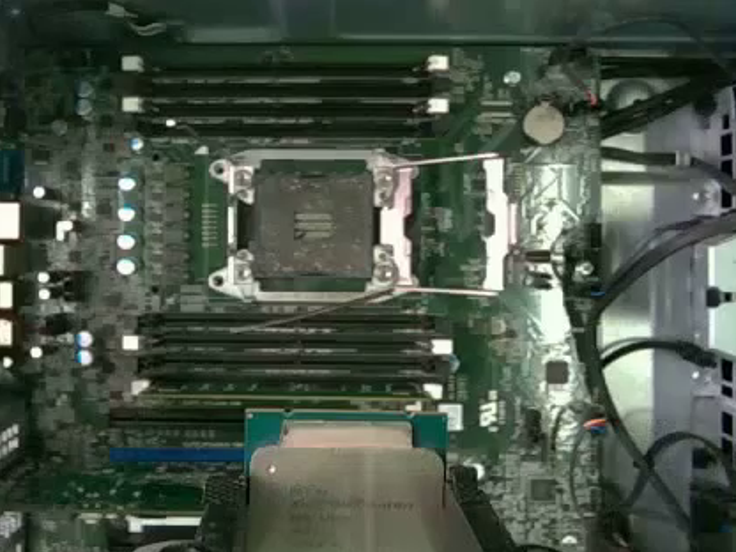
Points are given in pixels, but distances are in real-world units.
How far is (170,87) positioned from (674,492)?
1.081 ft

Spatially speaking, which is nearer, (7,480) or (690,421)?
(7,480)

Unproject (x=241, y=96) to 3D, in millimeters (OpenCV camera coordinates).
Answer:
(-64, -91, 347)

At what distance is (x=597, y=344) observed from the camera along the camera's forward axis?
365 millimetres

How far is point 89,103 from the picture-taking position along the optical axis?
0.352m

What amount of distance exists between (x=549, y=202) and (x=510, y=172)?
24mm

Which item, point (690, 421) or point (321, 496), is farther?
point (690, 421)

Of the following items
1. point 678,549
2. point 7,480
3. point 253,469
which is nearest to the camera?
point 253,469

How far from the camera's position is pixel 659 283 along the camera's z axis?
369mm

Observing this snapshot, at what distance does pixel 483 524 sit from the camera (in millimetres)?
133

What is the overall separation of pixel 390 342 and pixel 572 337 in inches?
3.60

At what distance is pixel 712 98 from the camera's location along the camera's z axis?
368 mm

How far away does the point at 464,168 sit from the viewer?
354mm

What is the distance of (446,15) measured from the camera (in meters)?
0.299

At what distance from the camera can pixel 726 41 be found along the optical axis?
1.142ft

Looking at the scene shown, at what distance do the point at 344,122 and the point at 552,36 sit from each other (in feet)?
0.356

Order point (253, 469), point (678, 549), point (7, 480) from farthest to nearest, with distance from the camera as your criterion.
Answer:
point (678, 549) > point (7, 480) > point (253, 469)

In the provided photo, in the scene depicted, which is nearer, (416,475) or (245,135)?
(416,475)

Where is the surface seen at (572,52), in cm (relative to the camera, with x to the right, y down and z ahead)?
(10.3, -11.3, 35.7)

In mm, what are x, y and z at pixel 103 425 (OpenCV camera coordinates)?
(-136, 77, 357)

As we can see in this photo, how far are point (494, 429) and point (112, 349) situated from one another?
198mm

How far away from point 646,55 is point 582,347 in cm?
15.4

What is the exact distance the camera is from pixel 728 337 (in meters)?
0.281
